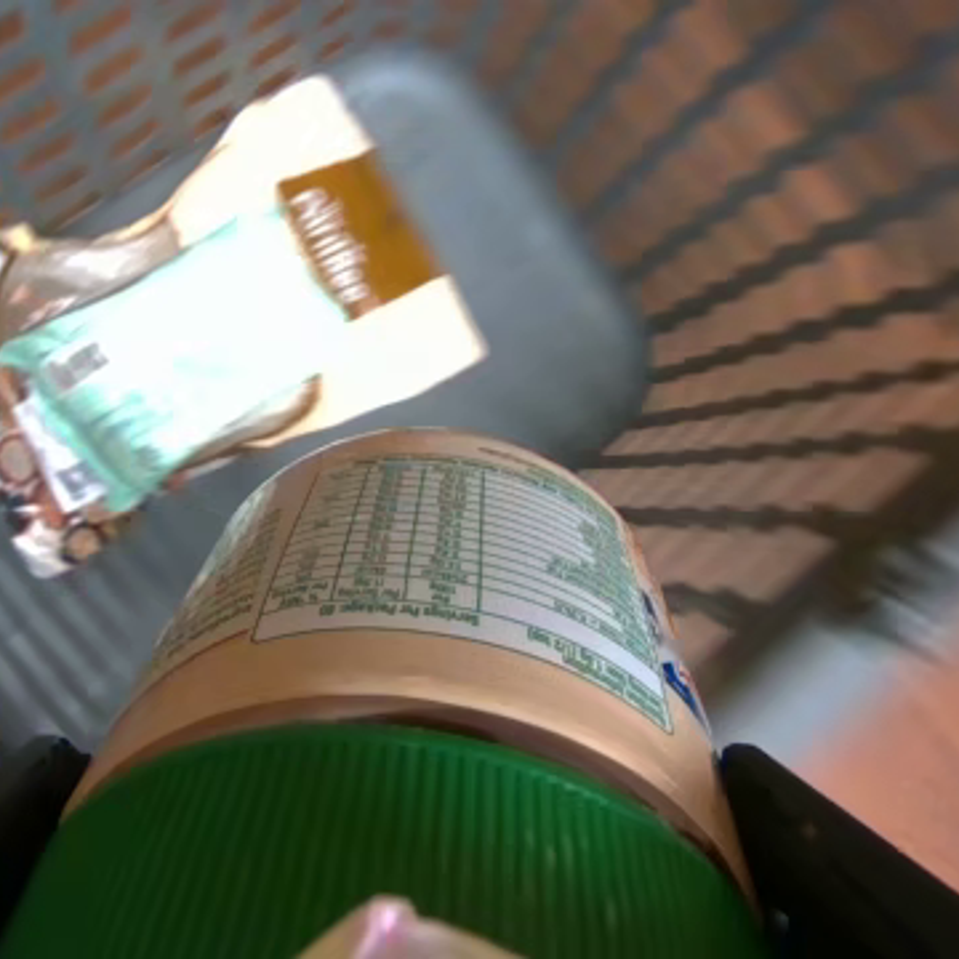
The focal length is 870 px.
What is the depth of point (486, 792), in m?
0.06
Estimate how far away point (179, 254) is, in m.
0.35
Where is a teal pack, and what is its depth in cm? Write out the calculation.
Location: (182, 355)
Endpoints: (57, 434), (302, 259)
Apparent size = sqrt((302 - 57)^2 + (434 - 259)^2) = 301 px
Physical size: about 12.4 cm
Depth = focal length * physical size / apparent size = 870 * 12.4 / 301 = 35.8 cm
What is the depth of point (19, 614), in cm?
38.3
